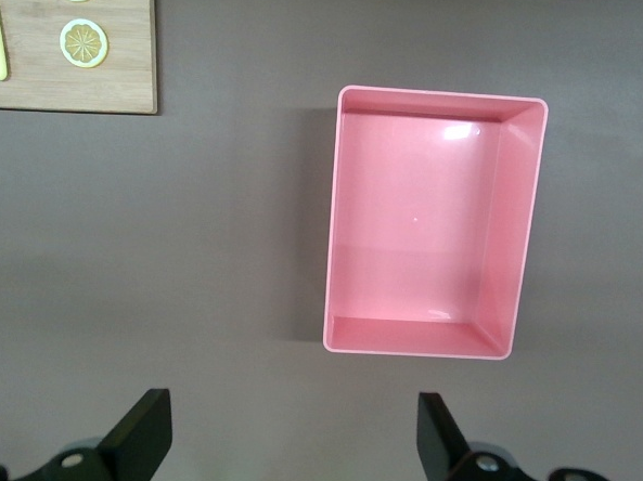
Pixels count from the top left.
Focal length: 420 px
| farther from lens, the point at (46, 420) or the point at (478, 53) | point at (46, 420) |
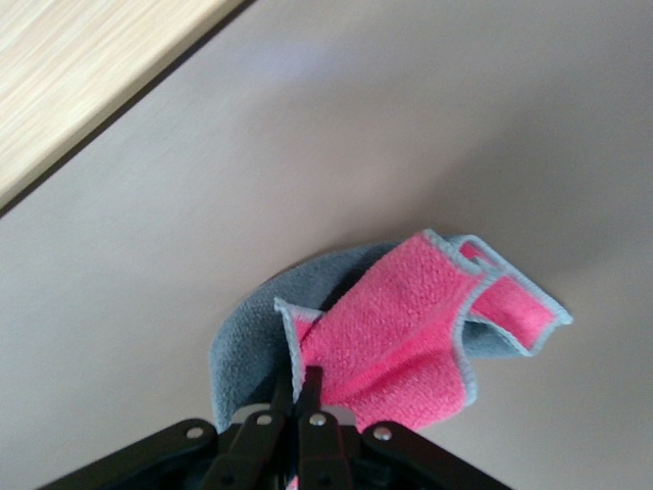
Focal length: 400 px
| farther from lens, the point at (248, 41) or the point at (213, 343) | point at (213, 343) |
